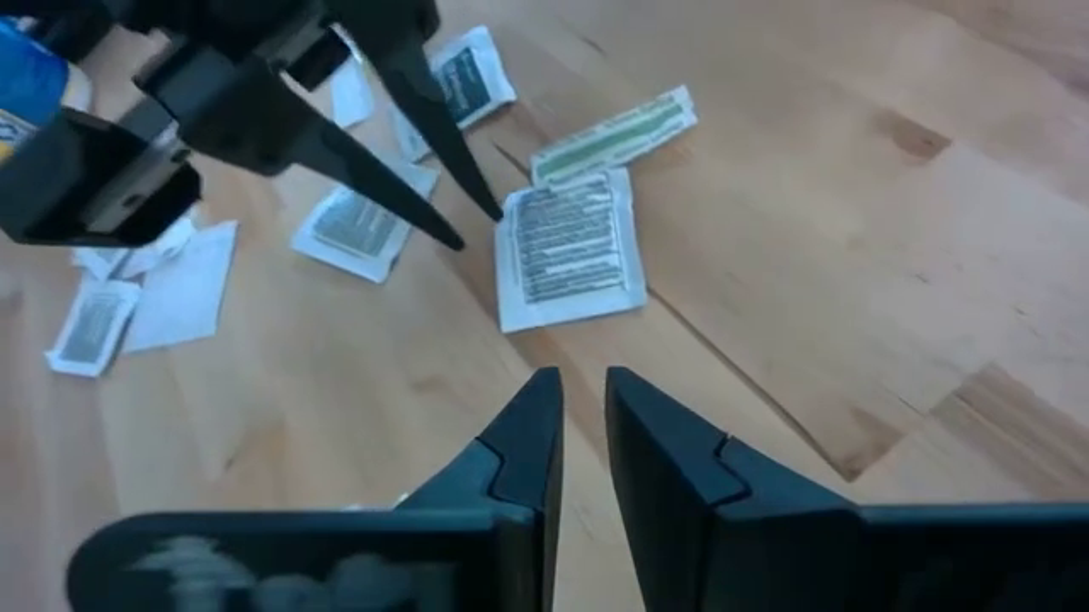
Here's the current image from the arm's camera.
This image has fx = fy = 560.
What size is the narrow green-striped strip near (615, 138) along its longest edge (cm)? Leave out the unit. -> 6.2
